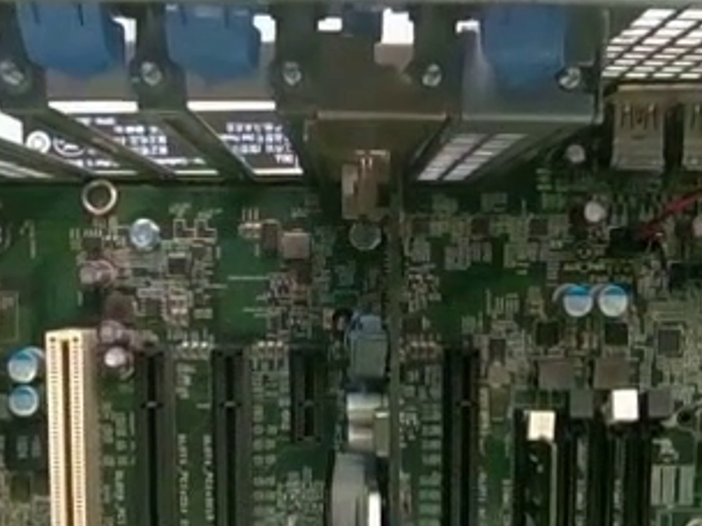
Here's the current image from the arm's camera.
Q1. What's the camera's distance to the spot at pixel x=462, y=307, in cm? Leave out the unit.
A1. 24.4

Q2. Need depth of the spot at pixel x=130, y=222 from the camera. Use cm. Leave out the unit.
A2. 24.4

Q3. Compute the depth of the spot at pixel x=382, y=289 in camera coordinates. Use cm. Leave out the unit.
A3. 24.4

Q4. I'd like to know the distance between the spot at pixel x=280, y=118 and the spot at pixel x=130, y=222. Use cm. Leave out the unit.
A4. 10.9

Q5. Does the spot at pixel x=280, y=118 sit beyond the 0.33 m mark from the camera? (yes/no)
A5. No.

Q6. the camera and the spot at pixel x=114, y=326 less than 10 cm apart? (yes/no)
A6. No.

